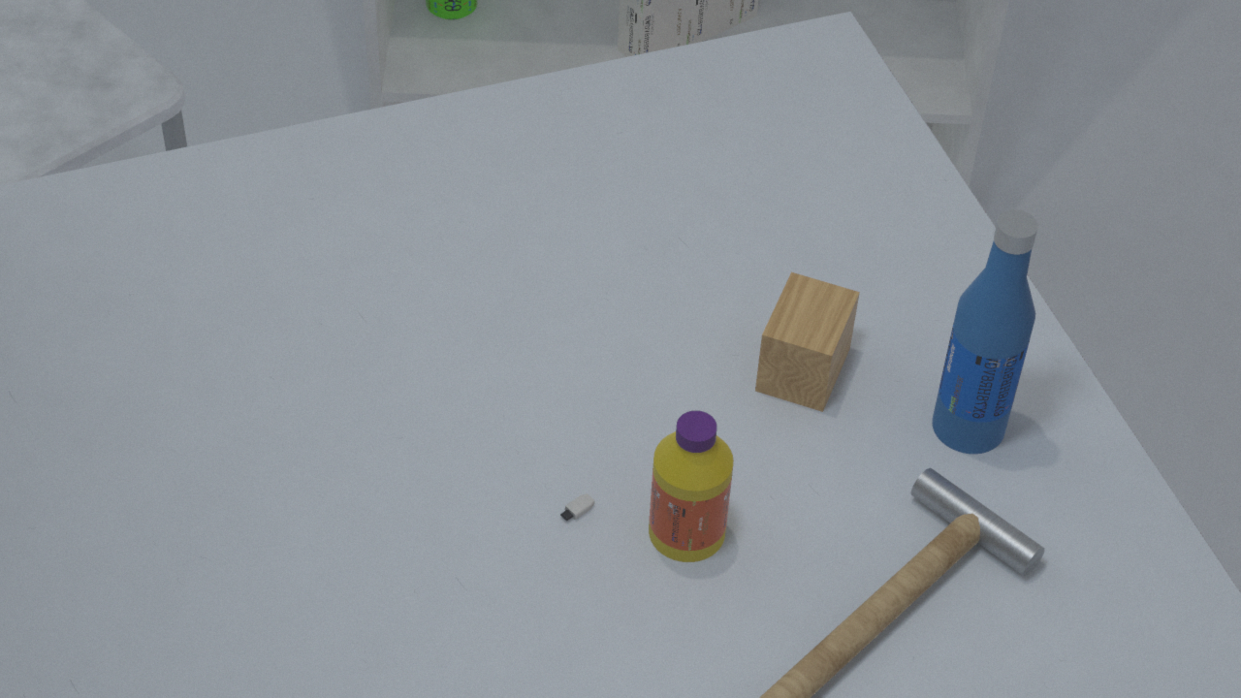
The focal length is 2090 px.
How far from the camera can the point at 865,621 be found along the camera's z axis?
1545mm

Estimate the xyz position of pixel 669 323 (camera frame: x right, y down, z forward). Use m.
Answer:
(0.042, -0.022, 1.776)

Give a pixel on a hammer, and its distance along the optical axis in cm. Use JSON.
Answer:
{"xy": [912, 580], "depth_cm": 157.2}

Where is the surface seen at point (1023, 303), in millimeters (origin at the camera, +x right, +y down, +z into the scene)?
(305, -34, 1580)

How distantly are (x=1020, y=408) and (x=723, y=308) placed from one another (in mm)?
264

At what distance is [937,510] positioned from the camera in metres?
1.634

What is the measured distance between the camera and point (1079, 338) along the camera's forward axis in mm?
3026

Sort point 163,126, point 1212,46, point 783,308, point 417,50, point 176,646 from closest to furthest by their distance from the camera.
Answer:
point 176,646 → point 783,308 → point 163,126 → point 417,50 → point 1212,46

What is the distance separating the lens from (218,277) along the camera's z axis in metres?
1.794

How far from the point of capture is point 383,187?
1.876m

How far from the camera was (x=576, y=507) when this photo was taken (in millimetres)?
1630

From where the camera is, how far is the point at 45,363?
172.2cm

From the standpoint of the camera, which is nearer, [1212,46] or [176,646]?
[176,646]

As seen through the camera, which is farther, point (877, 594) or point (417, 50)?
point (417, 50)

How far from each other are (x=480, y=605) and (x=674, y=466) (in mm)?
183

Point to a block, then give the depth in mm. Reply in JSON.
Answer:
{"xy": [807, 341], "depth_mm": 1673}

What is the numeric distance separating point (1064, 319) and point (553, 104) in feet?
4.316

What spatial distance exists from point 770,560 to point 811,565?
0.032 metres

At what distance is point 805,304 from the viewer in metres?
1.701
